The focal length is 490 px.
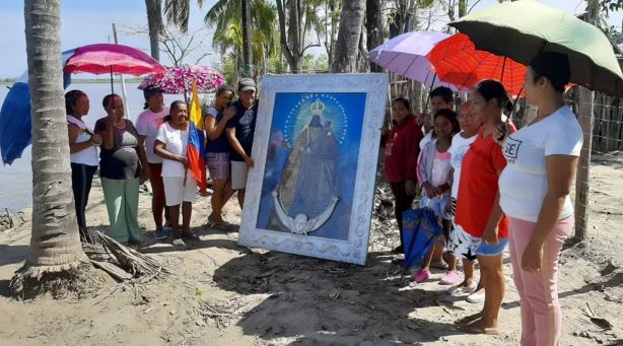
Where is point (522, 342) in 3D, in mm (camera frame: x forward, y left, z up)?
(2789, -1194, -961)

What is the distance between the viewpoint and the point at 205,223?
5.89m

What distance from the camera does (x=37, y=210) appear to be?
3.81 meters

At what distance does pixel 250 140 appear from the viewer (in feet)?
16.5

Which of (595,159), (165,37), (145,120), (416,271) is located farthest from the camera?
(165,37)

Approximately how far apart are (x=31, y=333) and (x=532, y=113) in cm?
546

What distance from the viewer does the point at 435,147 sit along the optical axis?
4020mm

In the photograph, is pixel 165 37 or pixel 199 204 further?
pixel 165 37

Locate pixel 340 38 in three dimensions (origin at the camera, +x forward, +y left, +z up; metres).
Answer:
(6.02, -0.35, 1.65)

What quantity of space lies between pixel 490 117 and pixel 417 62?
106 inches

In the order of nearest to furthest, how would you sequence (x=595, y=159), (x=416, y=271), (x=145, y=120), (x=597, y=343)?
1. (x=597, y=343)
2. (x=416, y=271)
3. (x=145, y=120)
4. (x=595, y=159)

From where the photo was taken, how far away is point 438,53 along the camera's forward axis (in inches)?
165

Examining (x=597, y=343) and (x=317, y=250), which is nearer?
(x=597, y=343)

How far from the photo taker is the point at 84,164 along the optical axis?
4645mm

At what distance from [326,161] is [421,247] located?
3.73ft

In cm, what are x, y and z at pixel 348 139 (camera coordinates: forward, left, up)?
(438, -33, 30)

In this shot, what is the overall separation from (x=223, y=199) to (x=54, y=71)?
7.64ft

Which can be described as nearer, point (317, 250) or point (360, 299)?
point (360, 299)

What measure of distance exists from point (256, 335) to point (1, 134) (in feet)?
9.72

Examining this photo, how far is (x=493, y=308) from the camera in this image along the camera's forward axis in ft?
10.5

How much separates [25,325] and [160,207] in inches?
76.7

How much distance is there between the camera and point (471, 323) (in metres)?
3.30

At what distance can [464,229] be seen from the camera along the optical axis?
321cm
